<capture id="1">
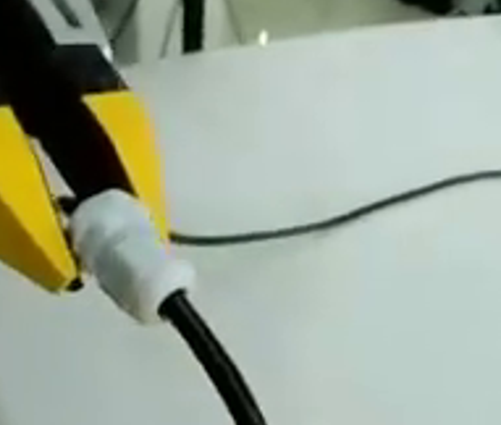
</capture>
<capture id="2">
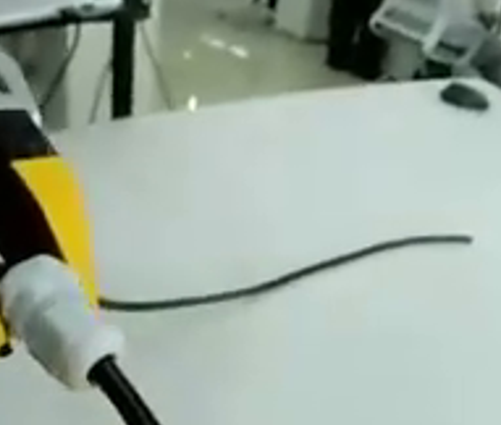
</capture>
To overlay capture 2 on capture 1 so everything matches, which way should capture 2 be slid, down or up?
up

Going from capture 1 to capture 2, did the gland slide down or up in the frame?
down

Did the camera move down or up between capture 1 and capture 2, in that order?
up

